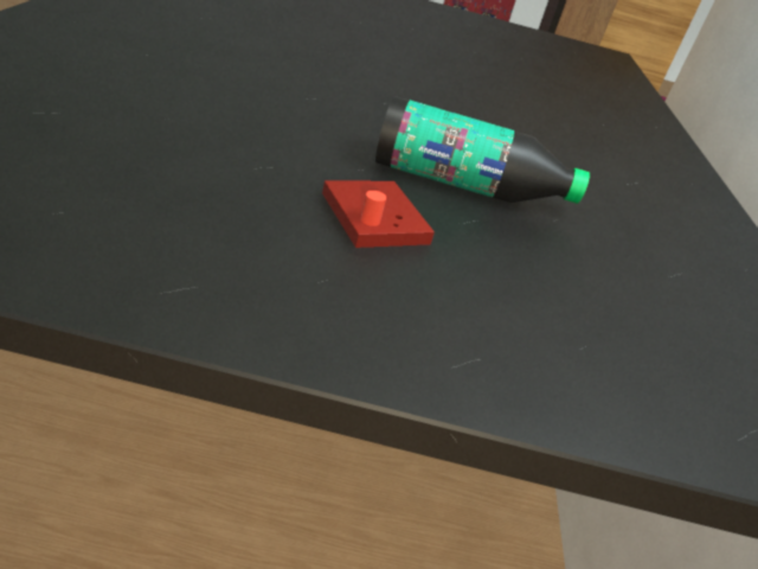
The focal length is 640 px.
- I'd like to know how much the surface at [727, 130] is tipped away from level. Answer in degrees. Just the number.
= 90
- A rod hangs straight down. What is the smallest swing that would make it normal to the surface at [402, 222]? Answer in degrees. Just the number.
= 4
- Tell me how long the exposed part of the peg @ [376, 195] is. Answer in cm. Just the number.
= 2.2
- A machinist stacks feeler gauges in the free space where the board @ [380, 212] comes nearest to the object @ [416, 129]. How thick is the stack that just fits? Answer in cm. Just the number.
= 3.0
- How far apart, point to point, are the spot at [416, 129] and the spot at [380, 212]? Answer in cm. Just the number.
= 11.8
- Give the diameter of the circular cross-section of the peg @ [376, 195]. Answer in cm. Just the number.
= 1.5
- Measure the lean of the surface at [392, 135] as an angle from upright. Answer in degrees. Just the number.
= 16
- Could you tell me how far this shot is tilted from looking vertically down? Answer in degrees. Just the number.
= 55
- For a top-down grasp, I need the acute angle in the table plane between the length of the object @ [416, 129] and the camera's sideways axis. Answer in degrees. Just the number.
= 12
